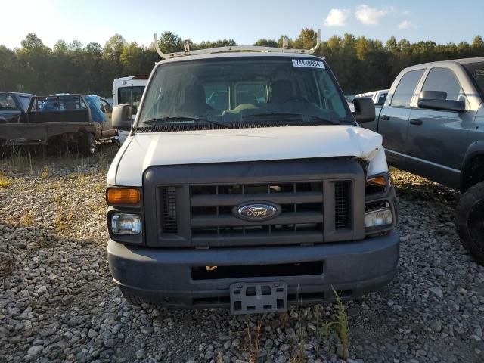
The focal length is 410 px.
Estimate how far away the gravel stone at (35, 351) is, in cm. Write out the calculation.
Endpoints: (27, 354), (43, 346)
True size ≈ 12.5 cm
Size in pixels = √((43 - 27)² + (354 - 346)²) = 18 px
Depth = focal length · true size / size in pixels = 410 · 12.5 / 18 = 284.7 cm
